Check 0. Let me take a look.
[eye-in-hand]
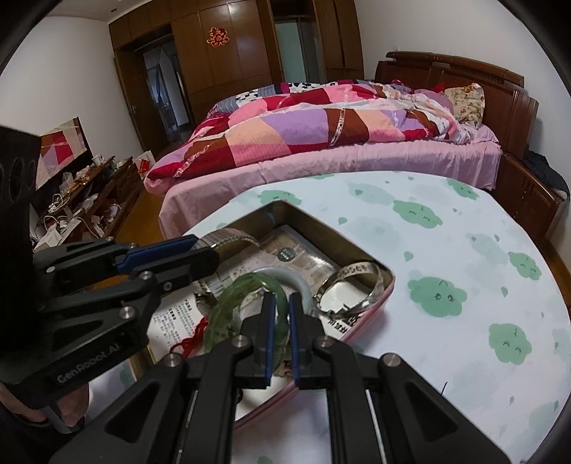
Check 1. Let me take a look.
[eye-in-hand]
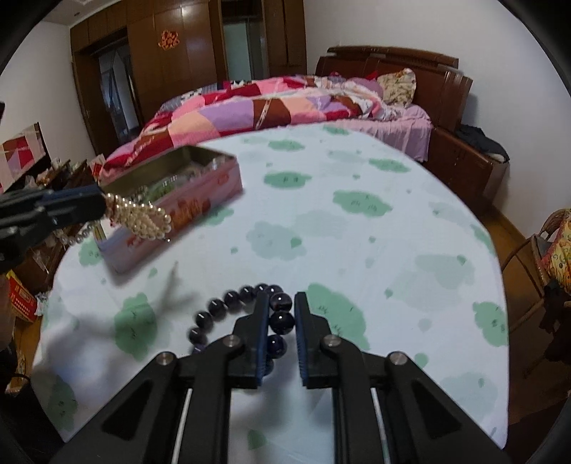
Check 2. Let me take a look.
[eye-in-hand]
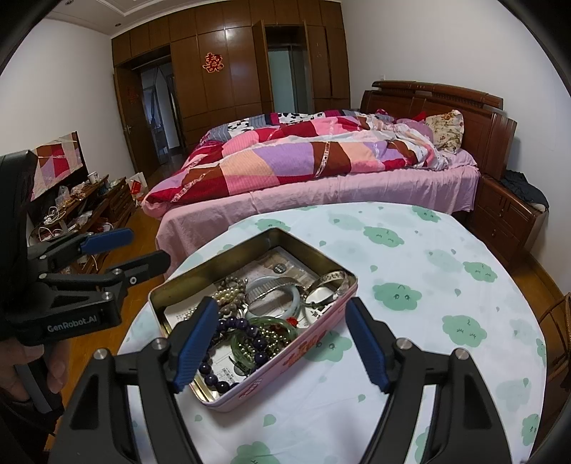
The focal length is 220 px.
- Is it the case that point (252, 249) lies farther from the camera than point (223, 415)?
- Yes.
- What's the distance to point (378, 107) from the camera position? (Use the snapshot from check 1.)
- 39.9 inches.
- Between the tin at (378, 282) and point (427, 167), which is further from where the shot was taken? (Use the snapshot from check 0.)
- Point (427, 167).
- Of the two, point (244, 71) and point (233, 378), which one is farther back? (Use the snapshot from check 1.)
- Point (244, 71).
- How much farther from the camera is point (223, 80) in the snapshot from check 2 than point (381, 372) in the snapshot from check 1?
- 92.4 inches.
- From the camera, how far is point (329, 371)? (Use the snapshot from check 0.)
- 2.7 inches.
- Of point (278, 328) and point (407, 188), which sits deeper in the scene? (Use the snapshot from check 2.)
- Point (407, 188).
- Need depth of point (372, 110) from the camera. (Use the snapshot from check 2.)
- 83.3 inches.
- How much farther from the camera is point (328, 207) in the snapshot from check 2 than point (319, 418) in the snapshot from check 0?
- 11.9 inches.
